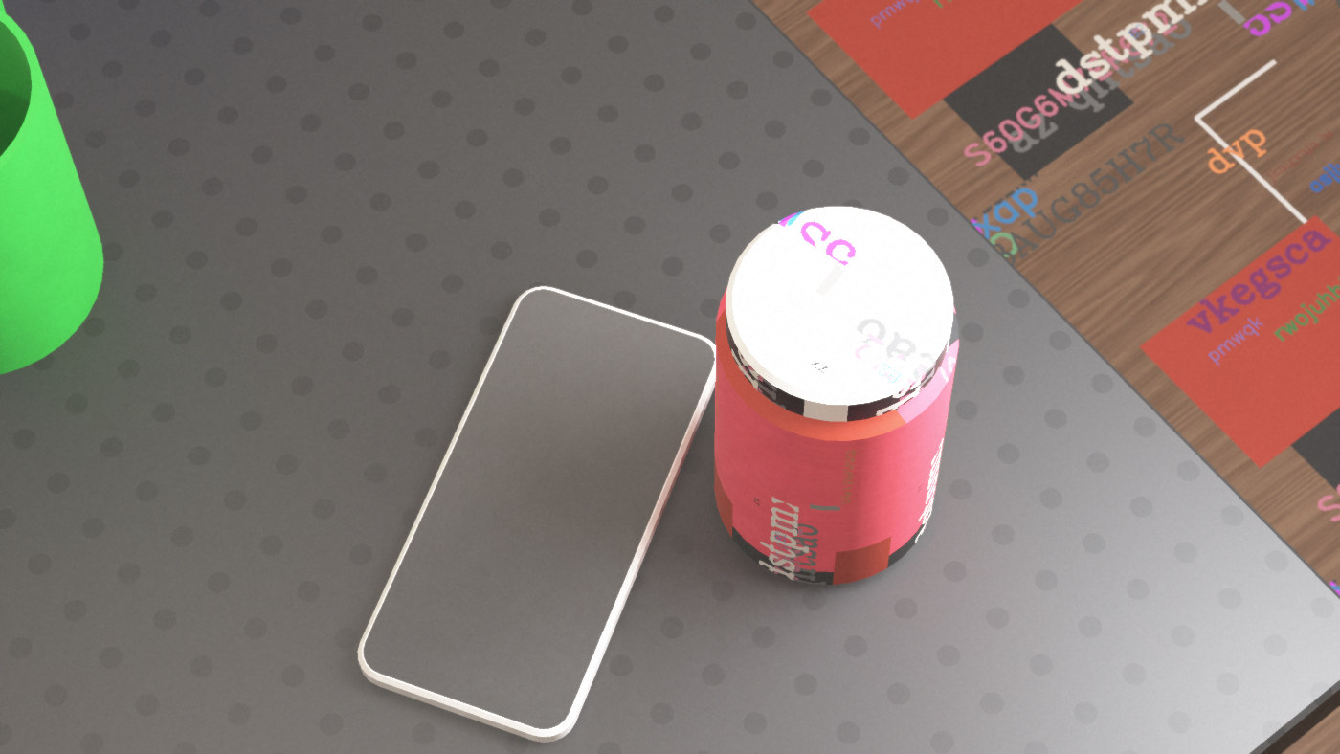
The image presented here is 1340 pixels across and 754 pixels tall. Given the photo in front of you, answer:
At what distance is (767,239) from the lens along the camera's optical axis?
912 millimetres

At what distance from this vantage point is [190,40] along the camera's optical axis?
1109mm

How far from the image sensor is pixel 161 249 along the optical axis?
3.499 feet

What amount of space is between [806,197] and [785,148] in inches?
0.87

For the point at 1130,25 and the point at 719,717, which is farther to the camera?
the point at 1130,25

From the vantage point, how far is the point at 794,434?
2.965 feet

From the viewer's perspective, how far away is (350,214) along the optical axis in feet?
3.519

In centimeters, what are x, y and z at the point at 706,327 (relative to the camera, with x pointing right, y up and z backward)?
(1.3, 1.7, -105.0)

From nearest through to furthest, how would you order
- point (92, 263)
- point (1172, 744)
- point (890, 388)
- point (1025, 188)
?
point (890, 388) < point (1172, 744) < point (92, 263) < point (1025, 188)

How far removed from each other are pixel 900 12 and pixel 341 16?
0.848 metres

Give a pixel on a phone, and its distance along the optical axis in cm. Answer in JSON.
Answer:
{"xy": [540, 515], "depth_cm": 100.7}

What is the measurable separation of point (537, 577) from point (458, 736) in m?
0.060

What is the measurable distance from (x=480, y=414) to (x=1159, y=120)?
94.1cm

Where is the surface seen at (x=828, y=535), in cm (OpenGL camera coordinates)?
(5.1, -5.1, -96.2)

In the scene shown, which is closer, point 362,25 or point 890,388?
point 890,388

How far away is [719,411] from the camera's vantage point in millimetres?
946

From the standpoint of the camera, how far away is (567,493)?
101.1 cm

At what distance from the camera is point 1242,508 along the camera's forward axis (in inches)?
39.95
